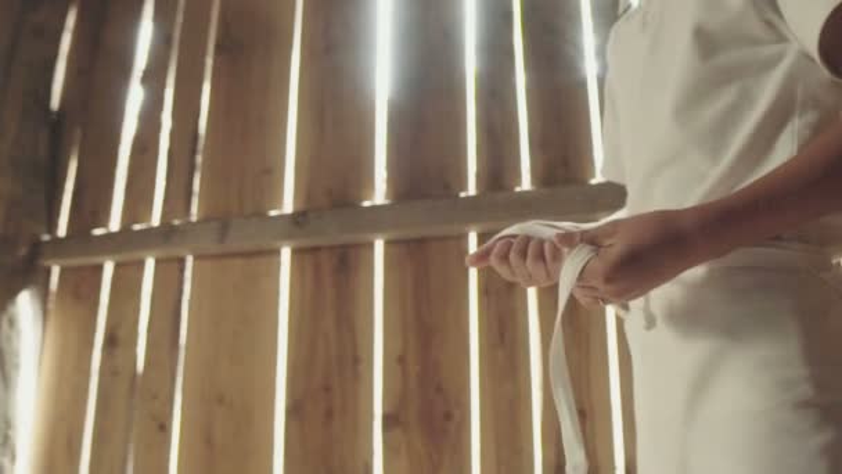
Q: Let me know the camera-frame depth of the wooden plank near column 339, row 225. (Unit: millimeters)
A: 2184 mm
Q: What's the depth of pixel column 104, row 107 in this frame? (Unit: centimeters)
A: 259.0 cm
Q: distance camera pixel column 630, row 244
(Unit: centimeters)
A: 108.1 cm
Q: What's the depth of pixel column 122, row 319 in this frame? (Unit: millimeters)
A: 2359 mm
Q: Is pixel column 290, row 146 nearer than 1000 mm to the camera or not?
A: no
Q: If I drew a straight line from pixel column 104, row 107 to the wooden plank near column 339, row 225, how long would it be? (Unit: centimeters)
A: 73.8 cm
